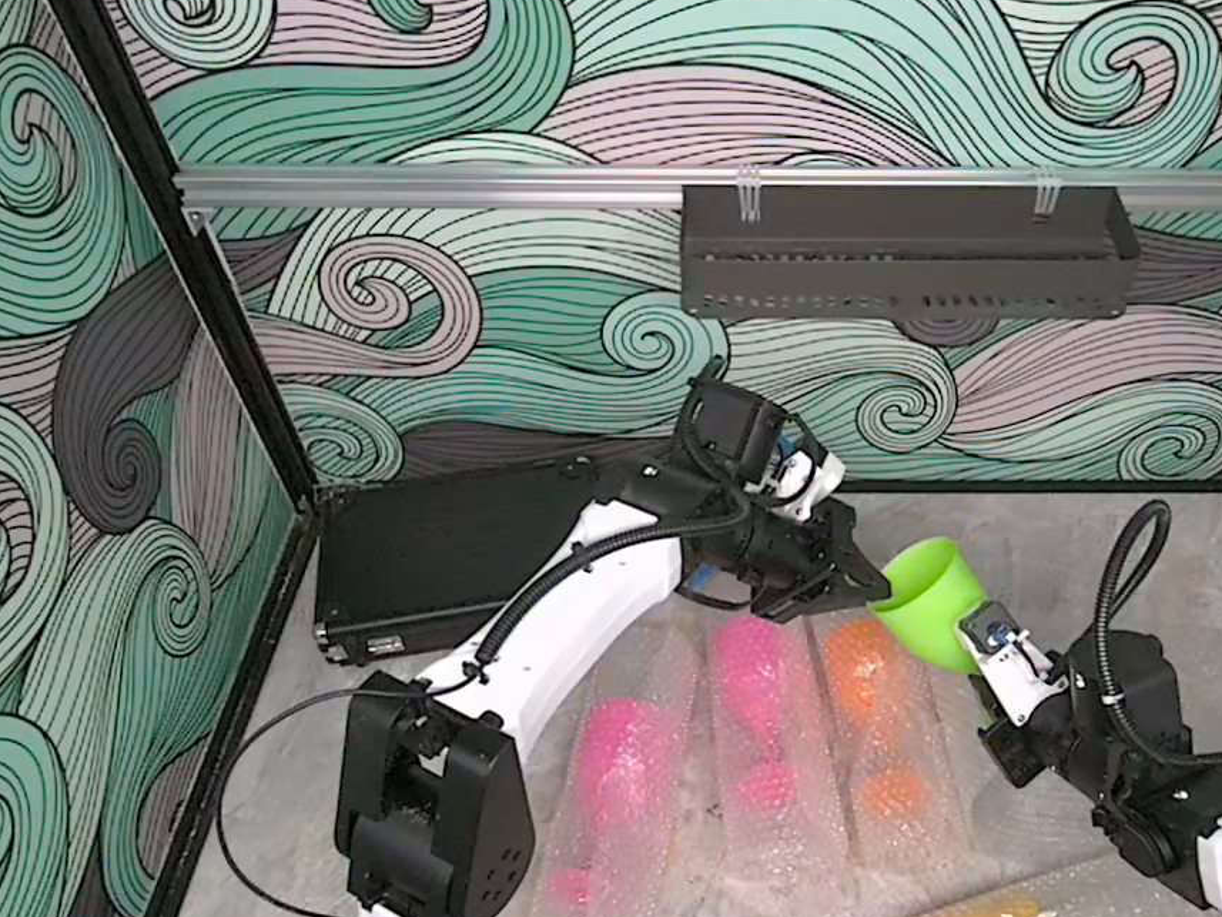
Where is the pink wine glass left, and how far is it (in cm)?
(628, 745), 91.5 cm
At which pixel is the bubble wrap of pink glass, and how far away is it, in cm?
(613, 889), 84.5 cm
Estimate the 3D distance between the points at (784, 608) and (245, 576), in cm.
68.9
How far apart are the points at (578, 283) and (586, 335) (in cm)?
6.6
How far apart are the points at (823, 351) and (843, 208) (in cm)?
19.4
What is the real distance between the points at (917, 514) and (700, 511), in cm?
60.3
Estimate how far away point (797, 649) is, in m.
1.008
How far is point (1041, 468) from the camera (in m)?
1.257
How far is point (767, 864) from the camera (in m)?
0.928
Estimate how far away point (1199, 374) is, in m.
1.174
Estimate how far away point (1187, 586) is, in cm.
114.3
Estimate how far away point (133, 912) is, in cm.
94.4
